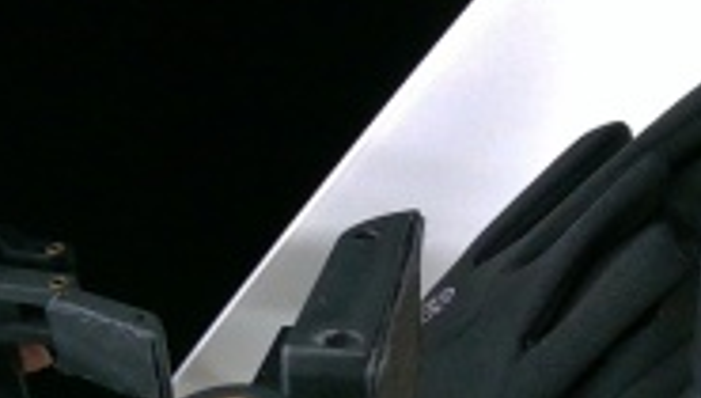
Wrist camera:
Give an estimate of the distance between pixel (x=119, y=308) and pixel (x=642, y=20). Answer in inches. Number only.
7.8
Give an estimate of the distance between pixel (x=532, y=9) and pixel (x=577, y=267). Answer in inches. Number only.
4.9
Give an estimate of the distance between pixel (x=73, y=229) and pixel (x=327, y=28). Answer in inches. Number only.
14.2
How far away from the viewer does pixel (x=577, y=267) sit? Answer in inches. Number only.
7.4
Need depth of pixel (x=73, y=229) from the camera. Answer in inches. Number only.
38.5
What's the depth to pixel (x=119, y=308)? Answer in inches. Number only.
9.4
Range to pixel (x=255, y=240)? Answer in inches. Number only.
40.7
